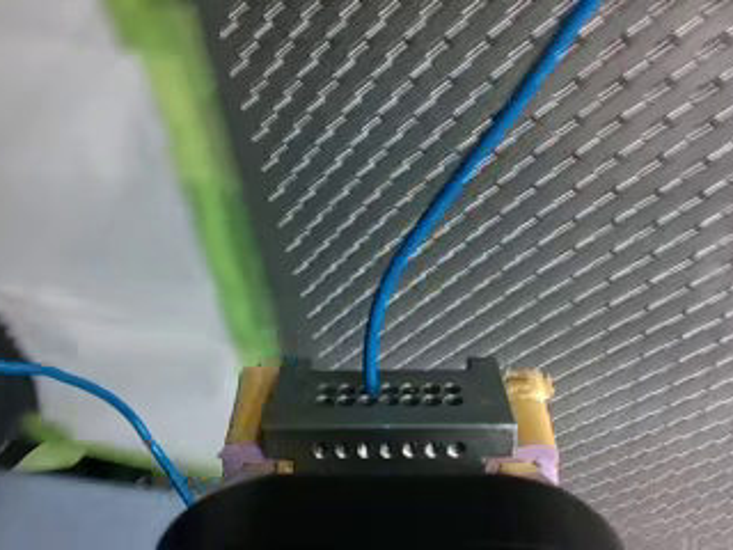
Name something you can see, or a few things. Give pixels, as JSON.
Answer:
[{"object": "black connector", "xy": [388, 422]}]

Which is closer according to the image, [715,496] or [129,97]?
[129,97]

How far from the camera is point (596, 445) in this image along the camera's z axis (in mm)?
480

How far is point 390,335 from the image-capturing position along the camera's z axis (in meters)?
0.47

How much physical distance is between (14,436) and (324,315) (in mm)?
419

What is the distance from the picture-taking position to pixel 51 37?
0.40 metres

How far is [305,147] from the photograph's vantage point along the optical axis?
39.4cm

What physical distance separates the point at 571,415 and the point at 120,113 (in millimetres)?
350

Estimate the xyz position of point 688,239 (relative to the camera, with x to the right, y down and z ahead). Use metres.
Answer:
(0.167, -0.018, 0.357)

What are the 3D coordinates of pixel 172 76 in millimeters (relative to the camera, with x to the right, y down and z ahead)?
(-108, -110, 392)

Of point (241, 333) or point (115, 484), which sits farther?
point (115, 484)

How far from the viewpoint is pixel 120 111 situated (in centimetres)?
42.2

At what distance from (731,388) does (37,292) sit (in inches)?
21.05

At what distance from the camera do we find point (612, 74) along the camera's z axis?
316 millimetres

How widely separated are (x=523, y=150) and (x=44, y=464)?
641 millimetres

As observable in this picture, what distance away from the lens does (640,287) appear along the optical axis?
1.265ft

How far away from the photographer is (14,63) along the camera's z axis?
426 millimetres

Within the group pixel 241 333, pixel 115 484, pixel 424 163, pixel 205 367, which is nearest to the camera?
pixel 424 163
